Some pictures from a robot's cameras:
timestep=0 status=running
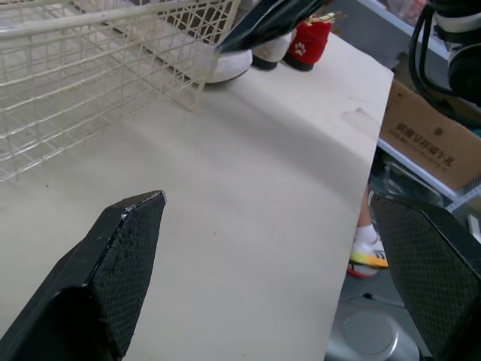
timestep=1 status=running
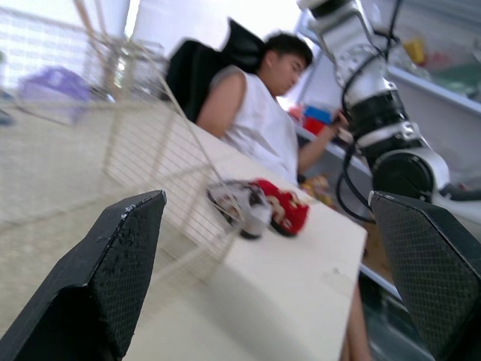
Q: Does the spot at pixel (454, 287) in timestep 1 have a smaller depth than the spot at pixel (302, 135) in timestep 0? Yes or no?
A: Yes
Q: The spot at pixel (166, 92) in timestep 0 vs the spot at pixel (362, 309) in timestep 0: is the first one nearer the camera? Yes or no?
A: Yes
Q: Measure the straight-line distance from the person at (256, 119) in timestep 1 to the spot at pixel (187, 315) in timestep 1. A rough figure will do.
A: ~83 centimeters
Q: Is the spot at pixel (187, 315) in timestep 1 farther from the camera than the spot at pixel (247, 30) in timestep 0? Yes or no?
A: Yes
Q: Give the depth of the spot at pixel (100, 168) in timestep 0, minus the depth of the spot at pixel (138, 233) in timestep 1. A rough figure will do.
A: 12 centimeters
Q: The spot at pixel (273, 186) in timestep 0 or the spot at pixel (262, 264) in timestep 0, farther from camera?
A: The spot at pixel (273, 186) in timestep 0
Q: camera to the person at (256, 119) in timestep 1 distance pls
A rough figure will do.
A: ~107 centimeters
